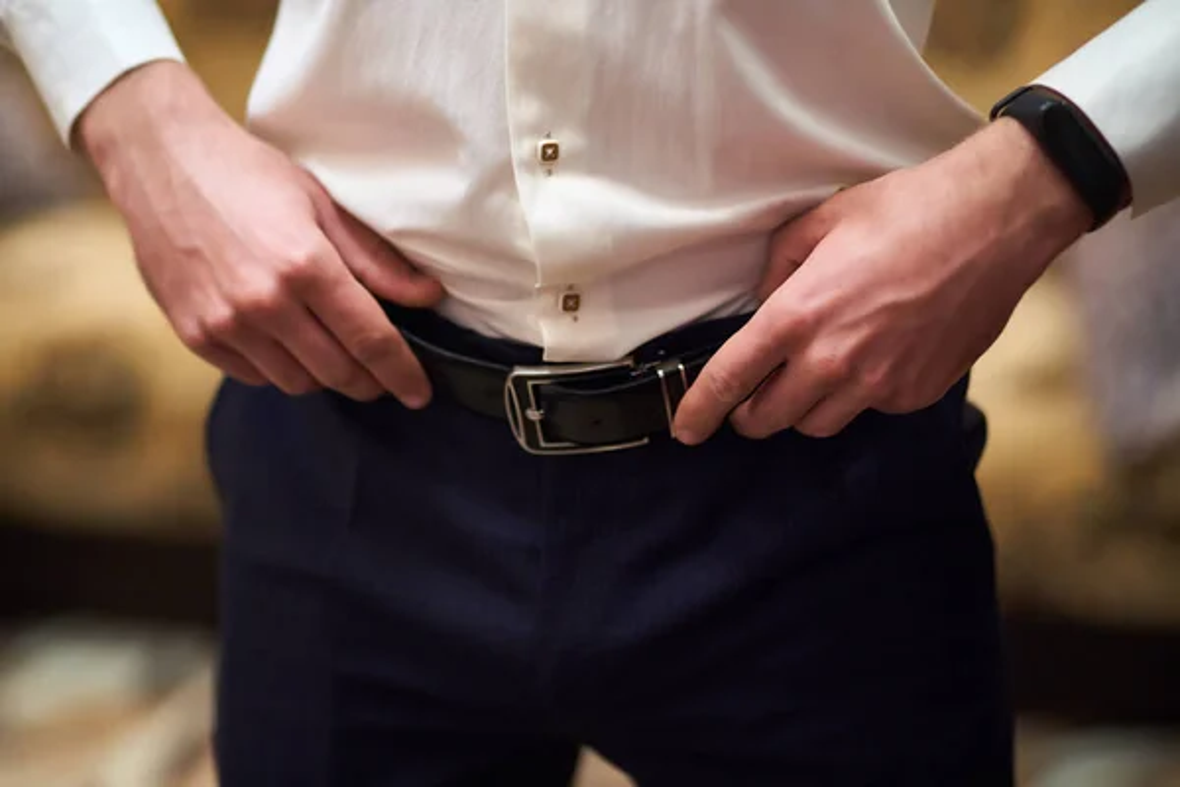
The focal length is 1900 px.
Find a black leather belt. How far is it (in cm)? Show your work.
Pixel: (575, 390)
Endpoints: (437, 390), (685, 390)
Size in the image = 685 - 437 = 248 px
Real size ≈ 10.4 cm
Distance from the camera = focal length * real size / size in the image = 1900 * 10.4 / 248 = 79.7 cm
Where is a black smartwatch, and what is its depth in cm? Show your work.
Pixel: (1070, 148)
Endpoints: (1019, 89), (1123, 207)
Size in the image = sqrt((1123 - 1019)^2 + (207 - 89)^2) = 157 px
Real size ≈ 6.1 cm
Distance from the camera = focal length * real size / size in the image = 1900 * 6.1 / 157 = 73.8 cm
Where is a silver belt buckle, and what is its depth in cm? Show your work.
Pixel: (535, 414)
Endpoints: (504, 400), (648, 439)
Size in the image = sqrt((648 - 504)^2 + (439 - 400)^2) = 149 px
Real size ≈ 6.3 cm
Distance from the camera = focal length * real size / size in the image = 1900 * 6.3 / 149 = 80.3 cm
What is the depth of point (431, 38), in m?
0.785
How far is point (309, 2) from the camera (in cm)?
83.2
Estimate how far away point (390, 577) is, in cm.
85.3
